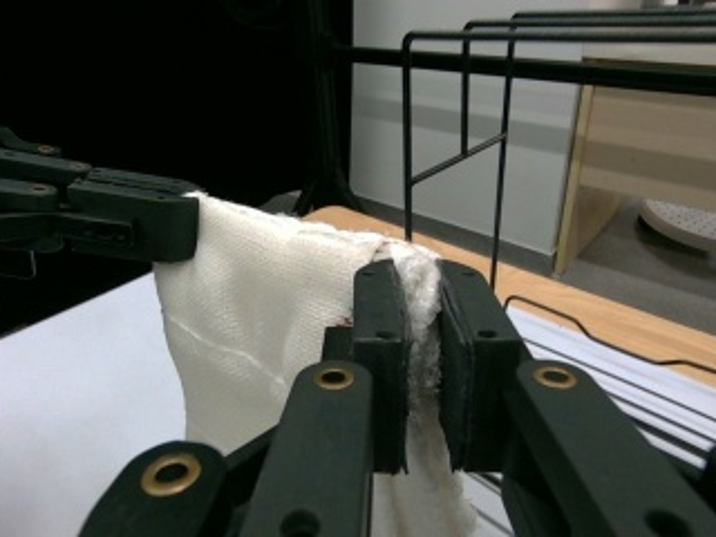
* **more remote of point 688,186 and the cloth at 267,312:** Point 688,186.
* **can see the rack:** Yes.
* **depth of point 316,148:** 5 feet.
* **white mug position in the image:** No white mug visible.
